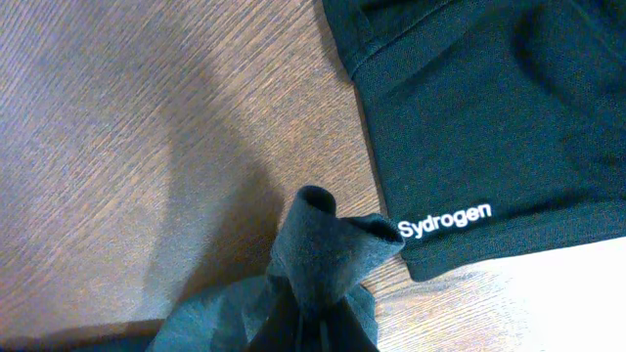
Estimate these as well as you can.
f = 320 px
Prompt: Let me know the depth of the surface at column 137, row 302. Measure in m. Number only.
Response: 0.260

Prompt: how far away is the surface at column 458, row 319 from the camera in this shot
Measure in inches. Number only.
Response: 8.3

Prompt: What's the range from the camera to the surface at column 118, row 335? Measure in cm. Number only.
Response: 28.1

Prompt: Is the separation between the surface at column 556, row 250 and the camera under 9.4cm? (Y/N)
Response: N

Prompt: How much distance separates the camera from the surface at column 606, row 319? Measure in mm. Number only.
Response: 192

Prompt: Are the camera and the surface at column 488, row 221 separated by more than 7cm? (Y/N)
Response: Y

